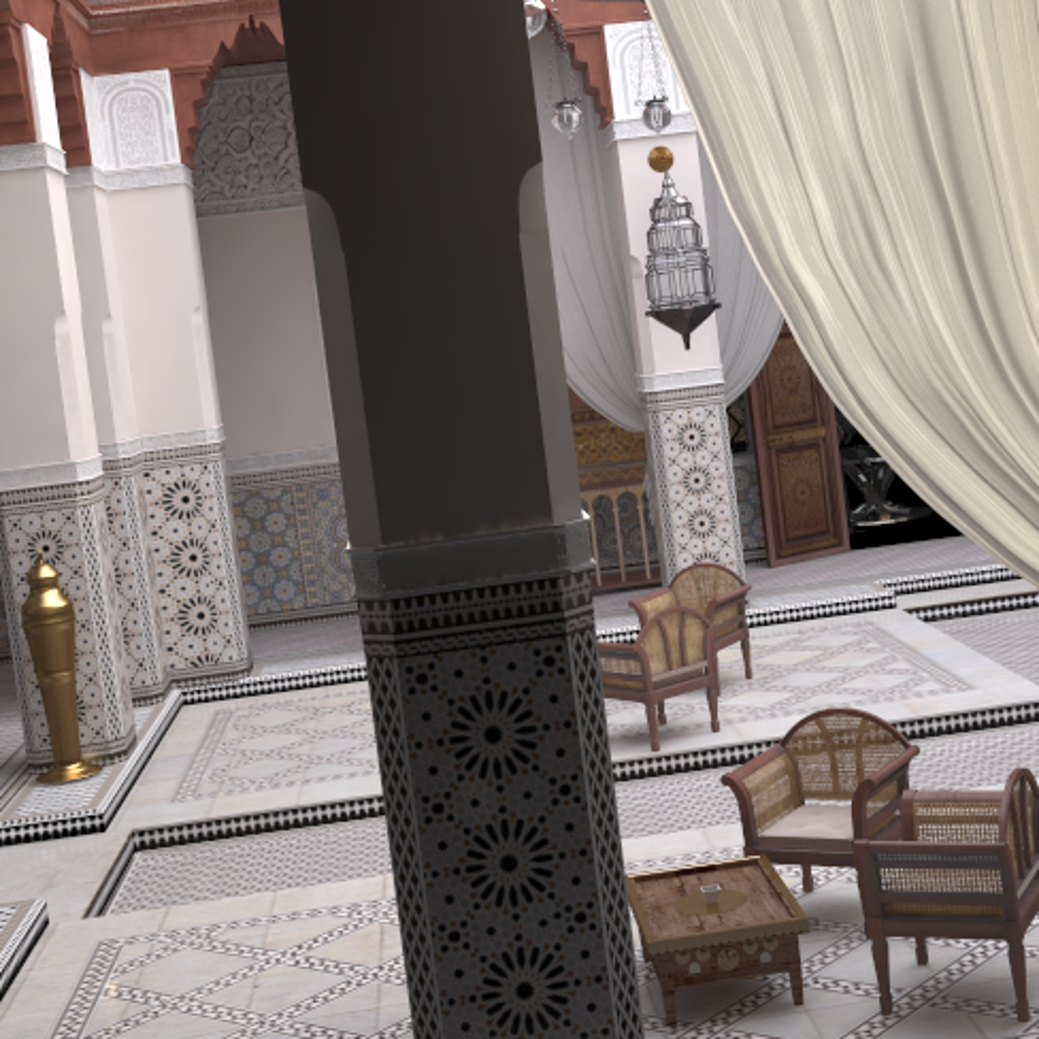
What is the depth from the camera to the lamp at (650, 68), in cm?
490.9
